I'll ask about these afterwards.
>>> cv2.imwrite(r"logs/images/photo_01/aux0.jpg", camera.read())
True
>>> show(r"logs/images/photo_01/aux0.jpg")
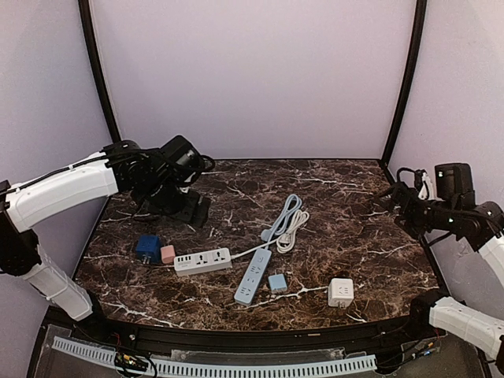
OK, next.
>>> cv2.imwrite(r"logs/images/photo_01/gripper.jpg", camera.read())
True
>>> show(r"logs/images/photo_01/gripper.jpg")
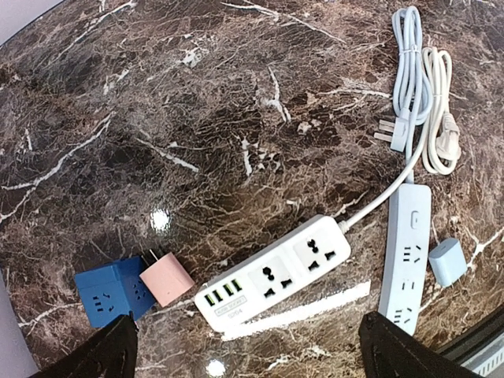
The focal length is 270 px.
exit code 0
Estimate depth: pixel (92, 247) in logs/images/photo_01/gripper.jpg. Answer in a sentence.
The distance between the camera and pixel (92, 247) in logs/images/photo_01/gripper.jpg comes out to 28.7 cm.
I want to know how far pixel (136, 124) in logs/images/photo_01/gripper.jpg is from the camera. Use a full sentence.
Pixel (136, 124) in logs/images/photo_01/gripper.jpg lies at roughly 29.4 cm from the camera.
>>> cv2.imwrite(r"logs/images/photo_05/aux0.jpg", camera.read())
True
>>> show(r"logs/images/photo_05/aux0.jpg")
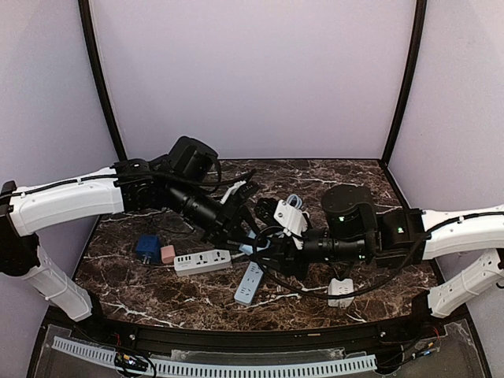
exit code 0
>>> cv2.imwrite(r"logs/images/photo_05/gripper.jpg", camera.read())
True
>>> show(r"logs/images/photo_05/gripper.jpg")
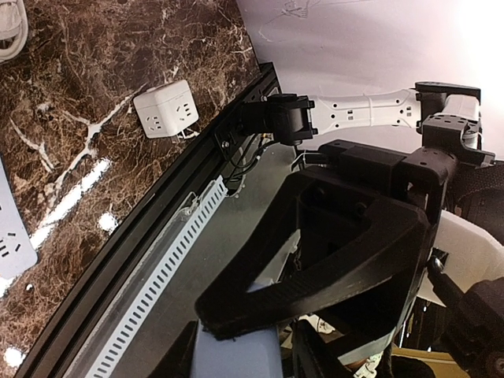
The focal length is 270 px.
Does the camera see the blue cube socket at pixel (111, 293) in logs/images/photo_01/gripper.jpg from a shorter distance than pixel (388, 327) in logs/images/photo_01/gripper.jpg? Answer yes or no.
No.
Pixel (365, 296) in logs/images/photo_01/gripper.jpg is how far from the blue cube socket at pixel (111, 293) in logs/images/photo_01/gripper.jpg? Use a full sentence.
Pixel (365, 296) in logs/images/photo_01/gripper.jpg lies at a distance from the blue cube socket at pixel (111, 293) in logs/images/photo_01/gripper.jpg of about 26.8 cm.
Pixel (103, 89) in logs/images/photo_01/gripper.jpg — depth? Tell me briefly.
Pixel (103, 89) in logs/images/photo_01/gripper.jpg sits 30.0 cm from the camera.
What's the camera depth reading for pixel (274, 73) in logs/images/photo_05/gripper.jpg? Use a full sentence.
Pixel (274, 73) in logs/images/photo_05/gripper.jpg has a depth from the camera of 63.4 cm.
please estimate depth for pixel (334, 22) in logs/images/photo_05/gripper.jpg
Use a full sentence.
The distance from the camera to pixel (334, 22) in logs/images/photo_05/gripper.jpg is 49.0 cm.
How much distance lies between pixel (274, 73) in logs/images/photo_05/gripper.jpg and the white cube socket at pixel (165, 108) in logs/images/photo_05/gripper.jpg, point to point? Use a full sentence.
Measured point to point, pixel (274, 73) in logs/images/photo_05/gripper.jpg and the white cube socket at pixel (165, 108) in logs/images/photo_05/gripper.jpg are 43.0 cm apart.
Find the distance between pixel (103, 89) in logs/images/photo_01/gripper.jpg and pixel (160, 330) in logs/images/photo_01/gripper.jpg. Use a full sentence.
The segment joining pixel (103, 89) in logs/images/photo_01/gripper.jpg and pixel (160, 330) in logs/images/photo_01/gripper.jpg has a length of 30.6 cm.
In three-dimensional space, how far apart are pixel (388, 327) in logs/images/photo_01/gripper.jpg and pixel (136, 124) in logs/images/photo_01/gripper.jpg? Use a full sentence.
The Euclidean distance from pixel (388, 327) in logs/images/photo_01/gripper.jpg to pixel (136, 124) in logs/images/photo_01/gripper.jpg measures 30.7 cm.
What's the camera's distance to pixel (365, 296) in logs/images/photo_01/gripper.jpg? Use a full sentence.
Pixel (365, 296) in logs/images/photo_01/gripper.jpg lies at roughly 26.8 cm from the camera.
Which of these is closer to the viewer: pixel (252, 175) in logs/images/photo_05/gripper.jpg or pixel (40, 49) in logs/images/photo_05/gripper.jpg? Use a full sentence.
In the depth comparison of pixel (252, 175) in logs/images/photo_05/gripper.jpg and pixel (40, 49) in logs/images/photo_05/gripper.jpg, the closer one is pixel (40, 49) in logs/images/photo_05/gripper.jpg.
